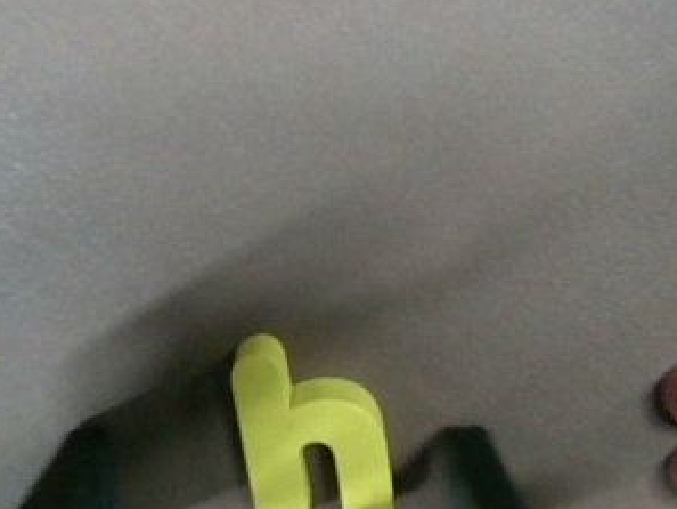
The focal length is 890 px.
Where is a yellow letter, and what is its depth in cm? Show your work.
Pixel: (283, 418)
Opposite edges: (241, 446), (381, 423)
Apparent size = √((381 - 241)² + (446 - 423)²) = 142 px
Actual size ≈ 2.3 cm
Depth = focal length · actual size / apparent size = 890 · 2.3 / 142 = 14.4 cm
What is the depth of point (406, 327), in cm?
14.9
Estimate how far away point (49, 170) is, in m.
0.15
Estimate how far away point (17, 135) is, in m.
0.14
